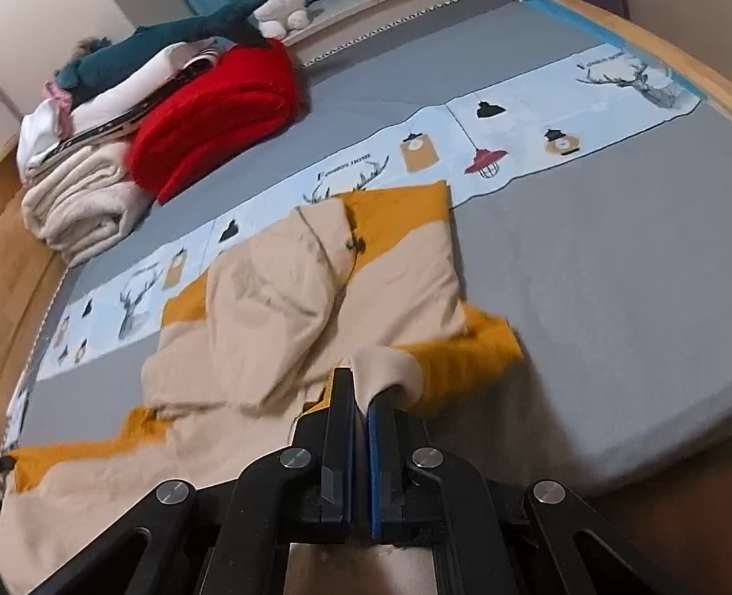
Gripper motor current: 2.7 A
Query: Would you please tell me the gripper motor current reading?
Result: 2.7 A
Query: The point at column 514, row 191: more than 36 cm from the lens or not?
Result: yes
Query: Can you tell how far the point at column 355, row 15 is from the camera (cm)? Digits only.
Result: 118.1
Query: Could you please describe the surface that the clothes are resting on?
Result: They are resting on a bed or mattress covered with a plain grey sheet.
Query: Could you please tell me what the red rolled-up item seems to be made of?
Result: Soft, fluffy fabric
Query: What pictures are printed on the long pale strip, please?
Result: Antlered deer, lamps and lanterns
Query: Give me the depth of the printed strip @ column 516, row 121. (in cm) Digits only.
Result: 61.8
